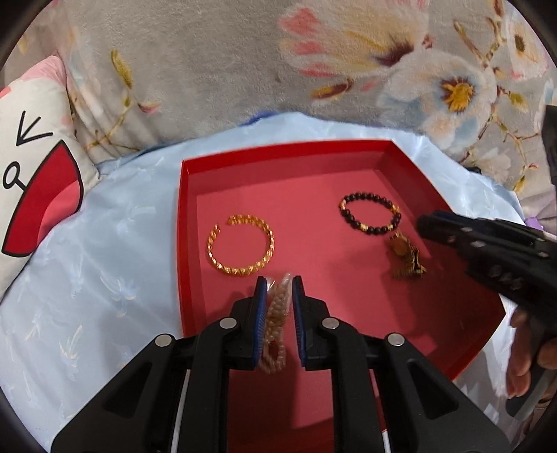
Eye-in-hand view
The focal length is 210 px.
The estimated depth of the spot at (317, 187) from the camera is 23 cm.
Measured from the camera, the spot at (383, 55) is 17 cm away.
In camera coordinates, the spot at (133, 293) has a depth of 15 cm.
Looking through the camera, the spot at (419, 285) is about 17 cm away.
The camera is separated from the spot at (145, 89) by 21 cm.
The camera sees the spot at (429, 319) at a depth of 15 cm.
The distance from the camera to the spot at (433, 338) is 13 cm.
